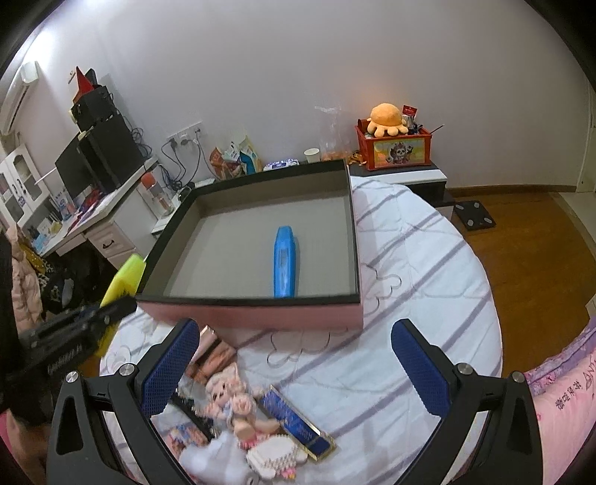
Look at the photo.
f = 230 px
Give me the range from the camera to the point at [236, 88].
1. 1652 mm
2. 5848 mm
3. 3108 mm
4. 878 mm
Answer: 4
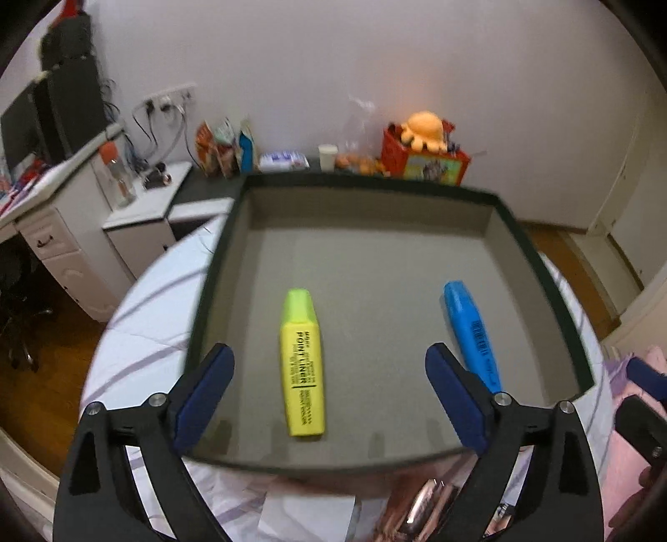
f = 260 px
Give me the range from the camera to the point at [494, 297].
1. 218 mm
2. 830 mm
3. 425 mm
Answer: 1
